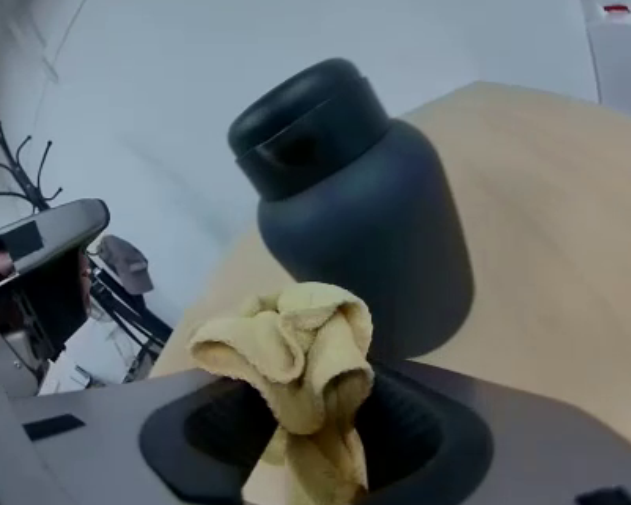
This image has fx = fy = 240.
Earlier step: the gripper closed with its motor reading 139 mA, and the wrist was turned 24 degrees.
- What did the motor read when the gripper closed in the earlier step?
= The motor read 139 mA when the gripper closed.
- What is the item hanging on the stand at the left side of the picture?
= A cap
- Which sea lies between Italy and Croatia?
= The Adriatic Sea
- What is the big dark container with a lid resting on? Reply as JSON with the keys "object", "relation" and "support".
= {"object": "dark container", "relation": "on", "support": "table"}
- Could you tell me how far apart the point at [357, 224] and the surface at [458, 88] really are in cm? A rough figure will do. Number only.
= 102
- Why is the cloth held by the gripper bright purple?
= The cloth isn't purple; it is pale yellow.
